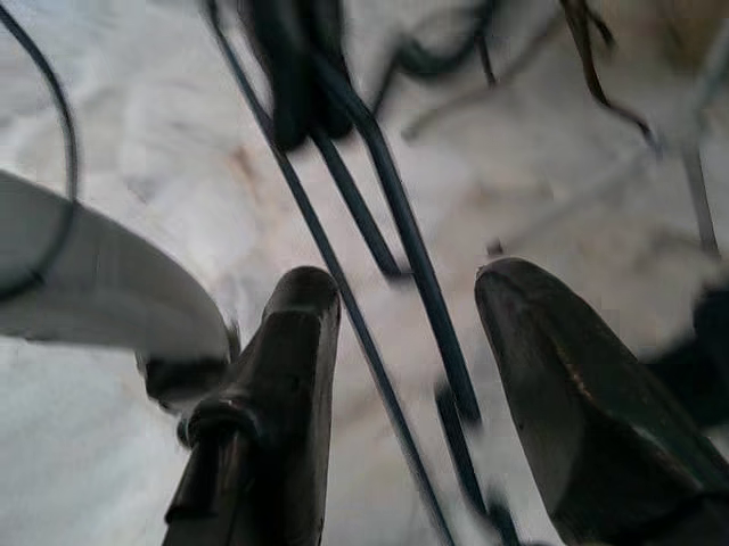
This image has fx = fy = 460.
What's the 3D distance the spot at pixel (21, 515) to the spot at pixel (25, 369) (centimetres)?
~25.0 cm

does the spot at pixel (21, 515) sit closer to the lens than the spot at pixel (25, 369) does
yes

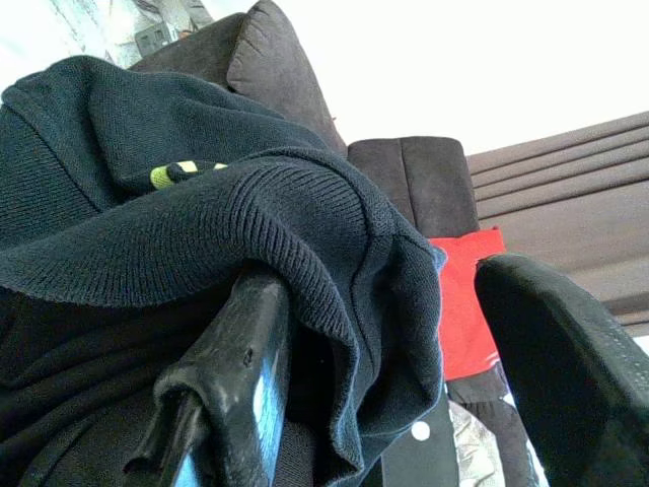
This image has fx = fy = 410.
What's the 3D distance the spot at pixel (332, 302) to the spot at pixel (125, 105) (centimetres)?
~10.9 cm

does the spot at pixel (309, 179) sit closer to the lens than the spot at pixel (168, 112) does
yes

